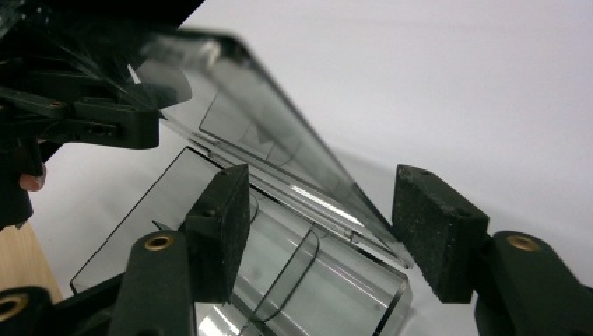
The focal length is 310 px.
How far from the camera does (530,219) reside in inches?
6.21

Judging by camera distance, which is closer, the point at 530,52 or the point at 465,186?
the point at 465,186

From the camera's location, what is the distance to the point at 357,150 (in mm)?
224

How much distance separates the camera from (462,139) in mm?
196

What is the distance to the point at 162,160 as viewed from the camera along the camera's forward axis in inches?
12.27

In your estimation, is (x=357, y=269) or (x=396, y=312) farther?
(x=357, y=269)

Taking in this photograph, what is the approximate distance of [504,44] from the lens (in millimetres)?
222

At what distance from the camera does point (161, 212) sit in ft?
0.766

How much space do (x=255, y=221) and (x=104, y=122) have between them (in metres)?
0.115

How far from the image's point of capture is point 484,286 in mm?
61

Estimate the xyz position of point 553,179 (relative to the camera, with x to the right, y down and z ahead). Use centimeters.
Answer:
(13.9, 0.7, 16.3)

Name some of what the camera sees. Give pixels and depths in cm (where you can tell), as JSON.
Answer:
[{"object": "white table", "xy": [455, 84], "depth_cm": 22.0}, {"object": "clear plastic box", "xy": [293, 279]}]

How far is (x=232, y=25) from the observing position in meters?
0.408

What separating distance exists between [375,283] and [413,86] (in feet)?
0.494

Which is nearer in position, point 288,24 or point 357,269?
point 357,269

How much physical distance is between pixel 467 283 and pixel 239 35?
38.9cm

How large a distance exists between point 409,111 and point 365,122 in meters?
0.032

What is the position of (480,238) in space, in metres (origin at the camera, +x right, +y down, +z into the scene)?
(0.038, 0.015, 0.063)
